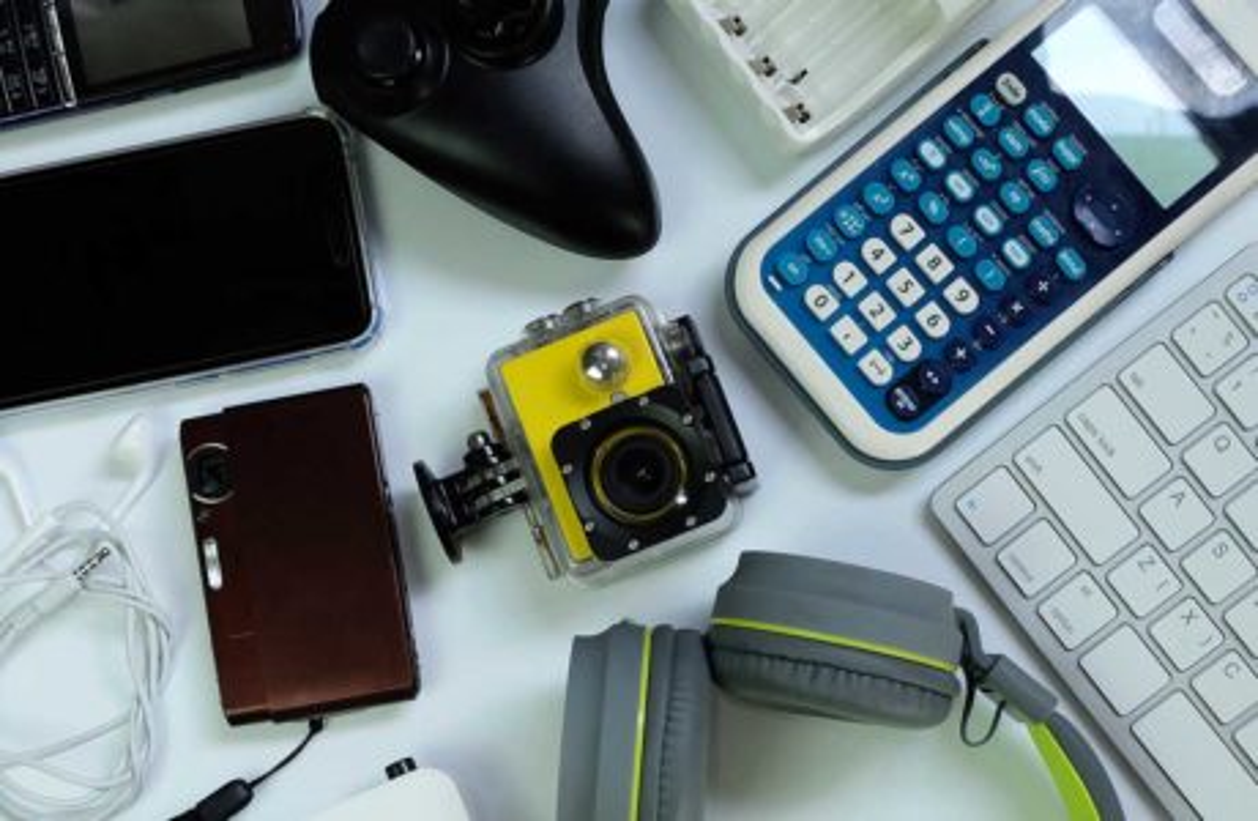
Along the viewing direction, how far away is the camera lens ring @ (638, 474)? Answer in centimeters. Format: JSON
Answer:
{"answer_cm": 67.0}
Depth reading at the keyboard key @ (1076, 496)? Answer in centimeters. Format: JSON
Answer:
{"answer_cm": 68.2}
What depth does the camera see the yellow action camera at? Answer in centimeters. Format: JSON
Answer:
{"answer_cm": 66.7}
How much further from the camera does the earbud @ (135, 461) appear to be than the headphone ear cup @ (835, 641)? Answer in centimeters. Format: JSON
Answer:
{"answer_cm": 9.4}
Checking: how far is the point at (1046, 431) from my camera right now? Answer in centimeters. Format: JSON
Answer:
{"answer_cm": 68.5}
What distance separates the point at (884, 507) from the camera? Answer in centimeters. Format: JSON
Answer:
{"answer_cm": 70.0}
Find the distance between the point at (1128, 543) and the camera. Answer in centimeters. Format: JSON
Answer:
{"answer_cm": 67.9}
